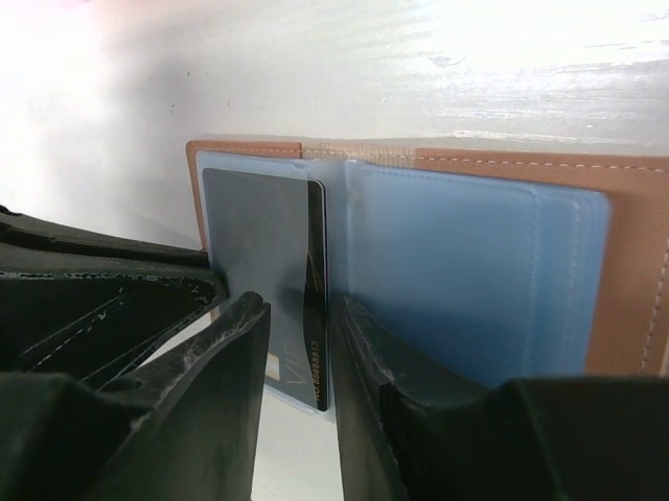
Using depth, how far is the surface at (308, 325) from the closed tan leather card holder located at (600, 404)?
I can't tell, because I don't see any closed tan leather card holder.
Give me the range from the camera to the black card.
6.3 inches.
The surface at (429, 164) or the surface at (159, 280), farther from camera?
The surface at (159, 280).
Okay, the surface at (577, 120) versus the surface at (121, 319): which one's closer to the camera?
The surface at (577, 120).
